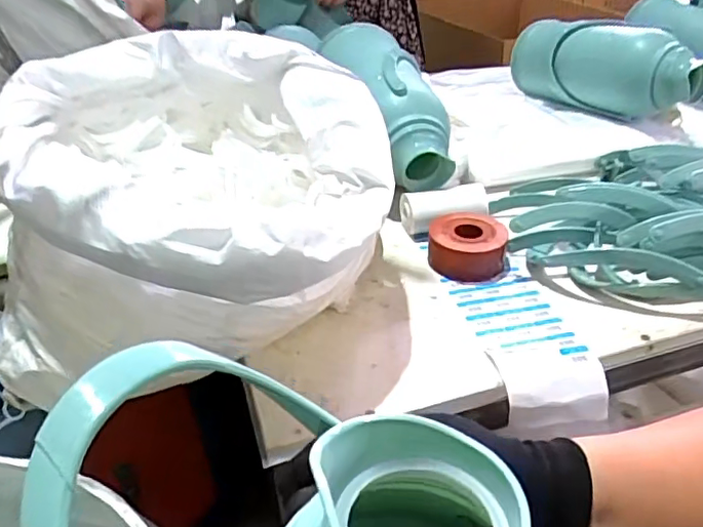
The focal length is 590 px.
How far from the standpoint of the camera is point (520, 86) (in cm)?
115.8

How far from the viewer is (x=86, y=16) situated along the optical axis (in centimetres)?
84.5

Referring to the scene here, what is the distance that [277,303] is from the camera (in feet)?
1.660

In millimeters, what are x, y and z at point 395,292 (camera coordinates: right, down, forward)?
(53, 35, 704)

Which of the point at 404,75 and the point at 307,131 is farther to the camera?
the point at 404,75

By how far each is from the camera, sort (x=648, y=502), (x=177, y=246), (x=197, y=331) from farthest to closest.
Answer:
(x=197, y=331), (x=177, y=246), (x=648, y=502)

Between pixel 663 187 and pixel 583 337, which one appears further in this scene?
pixel 663 187

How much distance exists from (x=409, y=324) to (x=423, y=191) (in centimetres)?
24.2

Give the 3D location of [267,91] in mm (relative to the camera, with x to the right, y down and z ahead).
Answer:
(-98, -201, 695)

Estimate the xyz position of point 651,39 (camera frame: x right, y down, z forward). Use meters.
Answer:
(0.485, -0.363, 0.934)

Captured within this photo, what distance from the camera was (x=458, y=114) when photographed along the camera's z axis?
3.578 ft

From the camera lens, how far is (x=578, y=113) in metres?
1.041

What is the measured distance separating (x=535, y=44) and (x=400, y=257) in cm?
55.2

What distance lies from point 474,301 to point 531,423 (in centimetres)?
16.2

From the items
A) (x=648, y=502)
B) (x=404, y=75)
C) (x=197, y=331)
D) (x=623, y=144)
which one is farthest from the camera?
(x=623, y=144)

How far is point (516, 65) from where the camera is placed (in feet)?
3.693

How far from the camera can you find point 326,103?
0.640 meters

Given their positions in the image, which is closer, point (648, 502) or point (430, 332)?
point (648, 502)

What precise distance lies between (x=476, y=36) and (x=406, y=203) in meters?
1.172

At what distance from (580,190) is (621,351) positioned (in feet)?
0.706

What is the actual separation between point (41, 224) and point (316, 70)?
34.0 centimetres

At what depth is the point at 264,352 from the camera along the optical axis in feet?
2.001

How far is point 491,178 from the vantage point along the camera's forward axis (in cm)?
93.8
